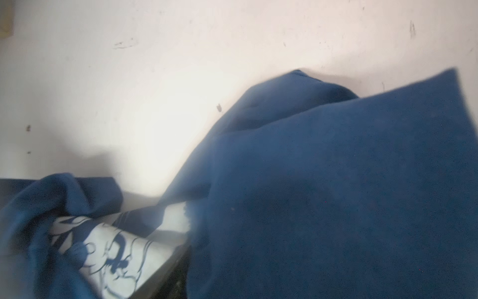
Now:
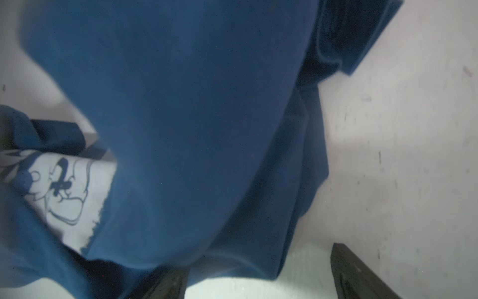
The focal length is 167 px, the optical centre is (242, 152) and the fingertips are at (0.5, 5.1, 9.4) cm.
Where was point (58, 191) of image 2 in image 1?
[115, 270]
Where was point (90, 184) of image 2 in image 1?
[144, 265]
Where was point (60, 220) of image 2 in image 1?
[114, 297]
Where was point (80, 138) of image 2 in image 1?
[118, 197]
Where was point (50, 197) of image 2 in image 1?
[106, 273]
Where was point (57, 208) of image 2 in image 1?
[113, 285]
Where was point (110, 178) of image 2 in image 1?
[163, 261]
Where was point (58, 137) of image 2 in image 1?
[102, 199]
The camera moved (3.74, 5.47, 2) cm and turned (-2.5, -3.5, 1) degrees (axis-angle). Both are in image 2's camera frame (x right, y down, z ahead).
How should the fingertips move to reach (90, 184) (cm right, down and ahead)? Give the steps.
Match in image 1: (144, 265)
Lens distortion: small
With the camera's turn undone = (144, 265) rotated by (2.5, 3.5, -1) degrees = (161, 253)
Shift in x = 161 − 90 = 71 px
Pixels from centre = 161 − 242 = -81 px
Depth = (focal length × move right − pixels from centre × move ahead) ÷ shift = (167 × 3.74 − (-81) × 2) ÷ 71 = (624.58 − (-162)) ÷ 71 = 786.58 ÷ 71 = 11.1 cm
Right of the camera = (x − centre x) × depth ÷ focal length = (90 − 242) × 11.1 ÷ 167 = -10.1 cm
Down from the camera = (y − centre y) × depth ÷ focal length = (184 − 152) × 11.1 ÷ 167 = 2.1 cm
From the fingertips = (right, down, depth) − fingertips = (-10.1, 2.1, 11.1) − (0.5, 5.1, 9.4) = (-10.6, -3.0, 1.7) cm
Would closing now pinch that exact spot? no
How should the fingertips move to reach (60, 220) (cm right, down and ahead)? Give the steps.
Match in image 1: (114, 297)
Lens distortion: small
With the camera's turn undone = (114, 297) rotated by (2.5, 3.5, -1) degrees = (136, 281)
Shift in x = 136 − 60 = 76 px
Pixels from centre = 136 − 242 = -106 px
Depth = (focal length × move right − pixels from centre × move ahead) ÷ shift = (167 × 3.74 − (-106) × 2) ÷ 76 = (624.58 − (-212)) ÷ 76 = 836.58 ÷ 76 = 11.0 cm
Right of the camera ≈ -12.0 cm
Down from the camera ≈ 4.1 cm
From the fingertips = (right, down, depth) − fingertips = (-12.0, 4.1, 11.0) − (0.5, 5.1, 9.4) = (-12.5, -1.0, 1.6) cm
Would closing now pinch that exact spot? no
